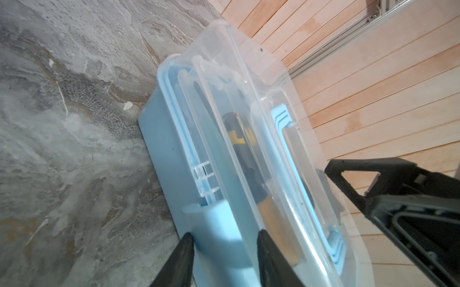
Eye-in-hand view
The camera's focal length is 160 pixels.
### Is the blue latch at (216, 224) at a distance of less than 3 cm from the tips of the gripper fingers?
Yes

